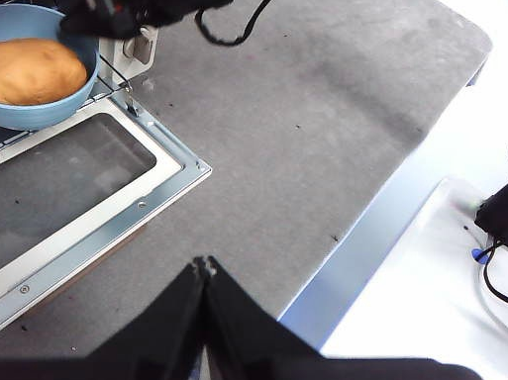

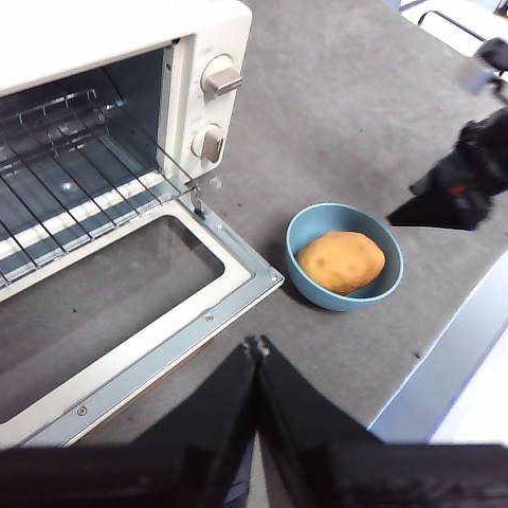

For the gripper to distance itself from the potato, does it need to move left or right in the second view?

left

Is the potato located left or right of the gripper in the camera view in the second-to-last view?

left

